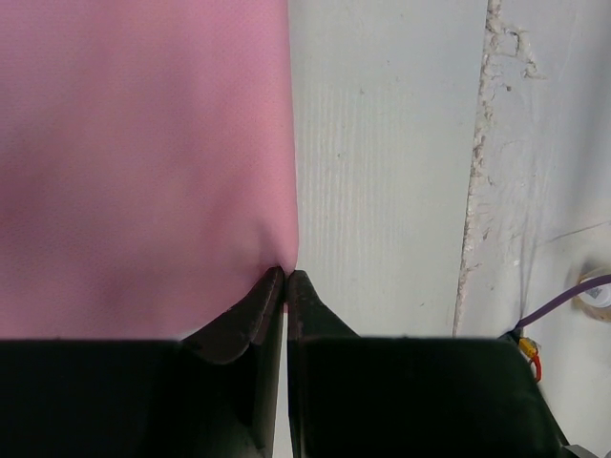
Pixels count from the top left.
Question: Tell me which of pixel [597, 180] and pixel [410, 72] is more distant from the lens. Return JSON.
Answer: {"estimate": "pixel [597, 180]"}

Question: Tell me which of pixel [53, 388] and pixel [78, 94] is more distant from the lens. Return JSON.
Answer: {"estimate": "pixel [78, 94]"}

Question: Tell me which of pixel [558, 368] and pixel [388, 141] is more distant from the lens. Return JSON.
Answer: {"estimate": "pixel [558, 368]"}

Question: From this vantage point, how far off is pixel [181, 192]? Give it in mm. Return JSON.
Answer: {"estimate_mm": 146}

Question: What distance separates pixel [53, 388] from pixel [181, 192]? Give it in mm. Return JSON.
Answer: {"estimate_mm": 121}

